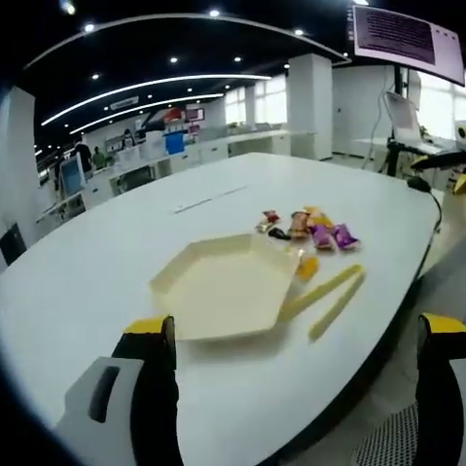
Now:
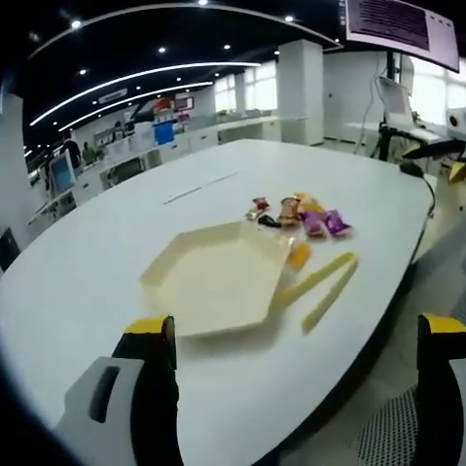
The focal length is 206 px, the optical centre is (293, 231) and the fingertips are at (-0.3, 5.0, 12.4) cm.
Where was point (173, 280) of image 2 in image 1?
[181, 287]
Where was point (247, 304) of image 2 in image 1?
[255, 312]
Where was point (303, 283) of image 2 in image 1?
[310, 294]
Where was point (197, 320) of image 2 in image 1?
[204, 325]
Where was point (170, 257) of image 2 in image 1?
[180, 265]
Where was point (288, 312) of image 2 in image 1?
[295, 321]
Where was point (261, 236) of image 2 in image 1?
[271, 248]
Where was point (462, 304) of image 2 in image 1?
out of view
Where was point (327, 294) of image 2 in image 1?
[334, 305]
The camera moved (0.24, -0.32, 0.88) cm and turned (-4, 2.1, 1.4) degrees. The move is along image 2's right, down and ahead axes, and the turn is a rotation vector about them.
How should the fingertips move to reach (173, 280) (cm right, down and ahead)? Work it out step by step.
Match in image 1: (181, 287)
Lens distortion: too large to triangulate
Depth by eye ~ 26.3 cm
Right of the camera ~ -17.8 cm
Down from the camera ~ 7.3 cm
From the fingertips = (right, down, depth) - fingertips = (-17.8, 7.3, 26.3) - (-0.3, 5.0, 12.4) = (-17.5, 2.3, 13.9) cm
Between the fingers? no
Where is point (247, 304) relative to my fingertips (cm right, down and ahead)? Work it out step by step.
Match in image 1: (255, 312)
Lens distortion: small
With the camera's turn undone = (255, 312) rotated by (4, -2.1, -1.4) degrees = (250, 297)
Disparity in y = 297 - 304 = -7 px, too small to triangulate
Depth by eye ~ 23.7 cm
Right of the camera ~ -5.6 cm
Down from the camera ~ 8.9 cm
From the fingertips = (right, down, depth) - fingertips = (-5.6, 8.9, 23.7) - (-0.3, 5.0, 12.4) = (-5.3, 3.9, 11.3) cm
Between the fingers? no
